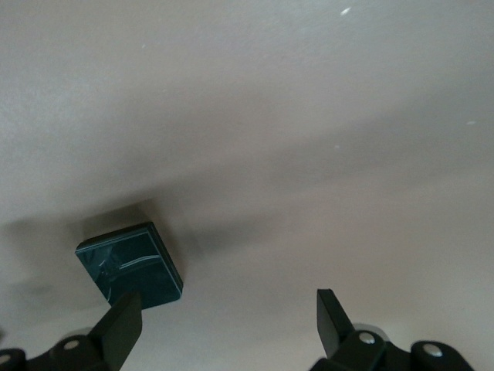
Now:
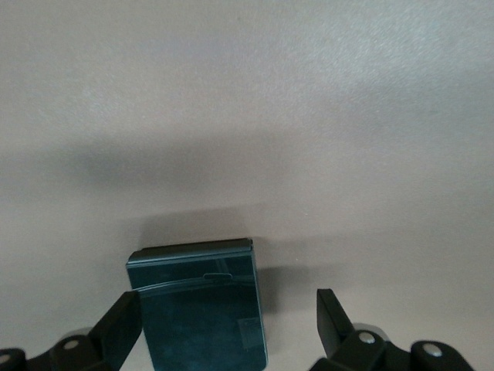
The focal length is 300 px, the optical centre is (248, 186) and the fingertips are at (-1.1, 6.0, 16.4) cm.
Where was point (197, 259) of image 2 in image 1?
[118, 240]
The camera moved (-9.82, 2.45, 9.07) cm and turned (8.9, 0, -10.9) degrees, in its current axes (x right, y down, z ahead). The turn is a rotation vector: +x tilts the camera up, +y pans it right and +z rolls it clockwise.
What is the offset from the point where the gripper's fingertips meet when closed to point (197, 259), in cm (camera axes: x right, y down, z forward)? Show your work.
In image 1: (118, 240)
Lens distortion: small
Without the rotation = (118, 240) rotated by (-8.9, 0, 10.9) degrees = (101, 263)
Parallax in x = 101 - 197 = -96 px
Pixels from centre = 101 - 248 = -147 px
Depth = (focal length * move right - pixels from centre * move ahead) / parallax = (300 * (-9.82) - (-147) * 9.07) / (-96) = (-2946 - (-1333.29)) / (-96) = -1612.71 / (-96) = 16.8 cm
Right of the camera = (x - centre x) * depth / focal length = (197 - 248) * 16.8 / 300 = -2.9 cm
Down from the camera = (y - centre y) * depth / focal length = (259 - 186) * 16.8 / 300 = 4.1 cm
From the fingertips = (right, down, depth) - fingertips = (-2.9, 4.1, 16.8) - (-1.1, 6.0, 16.4) = (-1.8, -1.9, 0.4) cm
If I closed now, would that point be between the fingertips? no
